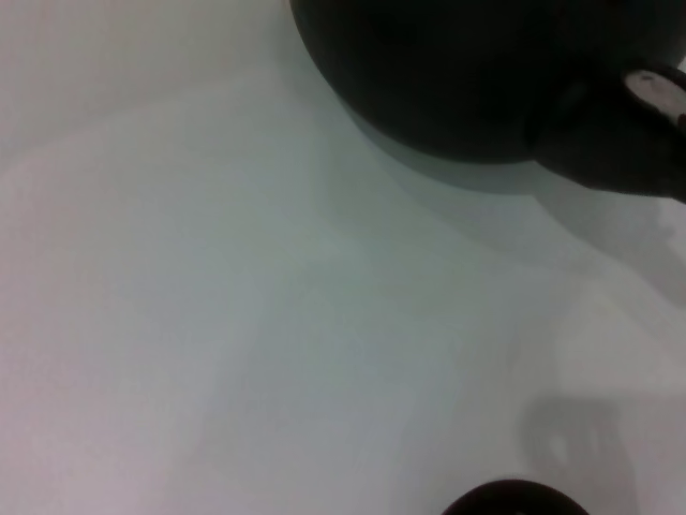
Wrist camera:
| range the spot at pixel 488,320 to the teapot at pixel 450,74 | 0.080 m |
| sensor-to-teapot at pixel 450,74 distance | 0.173 m |
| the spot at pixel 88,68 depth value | 0.227 m |
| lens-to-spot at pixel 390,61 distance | 0.180 m |
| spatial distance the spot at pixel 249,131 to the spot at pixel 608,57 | 0.117 m |
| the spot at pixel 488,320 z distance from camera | 0.210 m |
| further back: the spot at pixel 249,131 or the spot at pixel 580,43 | The spot at pixel 249,131 |
